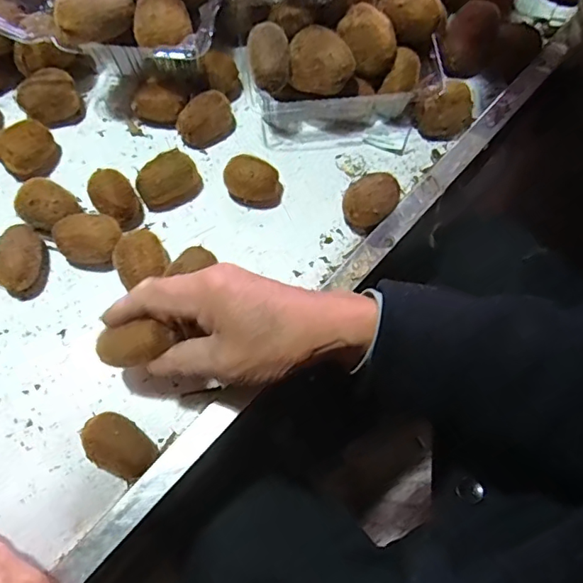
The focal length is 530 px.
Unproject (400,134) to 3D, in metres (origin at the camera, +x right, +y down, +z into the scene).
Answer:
(0.100, -0.145, 0.503)

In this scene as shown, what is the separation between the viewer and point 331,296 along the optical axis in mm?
338

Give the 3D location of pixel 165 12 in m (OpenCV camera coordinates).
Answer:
(-0.102, -0.224, 0.432)

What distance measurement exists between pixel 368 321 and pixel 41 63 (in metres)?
0.379

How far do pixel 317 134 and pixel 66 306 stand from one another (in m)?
0.274

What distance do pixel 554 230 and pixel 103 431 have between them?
49.2 cm

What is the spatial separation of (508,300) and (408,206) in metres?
0.141

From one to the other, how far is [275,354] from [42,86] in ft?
1.123

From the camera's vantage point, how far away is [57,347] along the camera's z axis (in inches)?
16.46

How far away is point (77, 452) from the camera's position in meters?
0.389

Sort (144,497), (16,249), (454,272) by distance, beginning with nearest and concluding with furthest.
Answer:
(144,497), (16,249), (454,272)

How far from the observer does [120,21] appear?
1.401 ft

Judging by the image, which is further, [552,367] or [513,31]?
[513,31]

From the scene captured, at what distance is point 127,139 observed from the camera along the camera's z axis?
0.490 meters

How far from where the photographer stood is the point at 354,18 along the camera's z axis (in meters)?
0.447

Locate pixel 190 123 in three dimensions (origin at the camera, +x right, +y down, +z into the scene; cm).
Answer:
(-9.0, -14.9, 47.3)

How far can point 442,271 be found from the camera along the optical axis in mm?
527

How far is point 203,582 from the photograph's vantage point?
17.18 inches

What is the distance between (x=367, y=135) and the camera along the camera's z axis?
1.649 ft

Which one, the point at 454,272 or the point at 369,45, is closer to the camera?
the point at 369,45

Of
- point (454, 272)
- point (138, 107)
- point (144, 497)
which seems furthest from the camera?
point (454, 272)

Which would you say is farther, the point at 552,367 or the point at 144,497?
the point at 144,497

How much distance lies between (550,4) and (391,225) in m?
0.304
